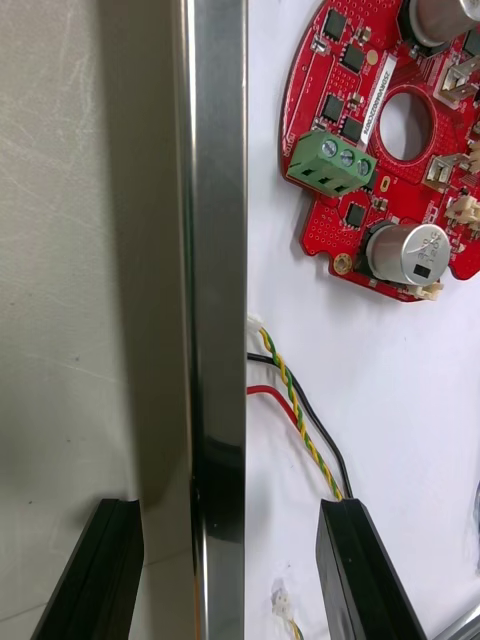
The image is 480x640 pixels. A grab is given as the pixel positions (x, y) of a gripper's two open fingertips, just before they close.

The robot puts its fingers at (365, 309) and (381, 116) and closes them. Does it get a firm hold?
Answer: No

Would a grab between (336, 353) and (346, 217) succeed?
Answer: No

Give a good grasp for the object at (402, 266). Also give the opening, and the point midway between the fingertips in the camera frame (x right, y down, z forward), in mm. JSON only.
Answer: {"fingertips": [[387, 320], [399, 187]], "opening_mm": 38, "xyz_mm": [47, -19, 114]}

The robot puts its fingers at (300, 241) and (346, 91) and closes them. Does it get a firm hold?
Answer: Yes

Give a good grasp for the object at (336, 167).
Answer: [[301, 225], [347, 110]]

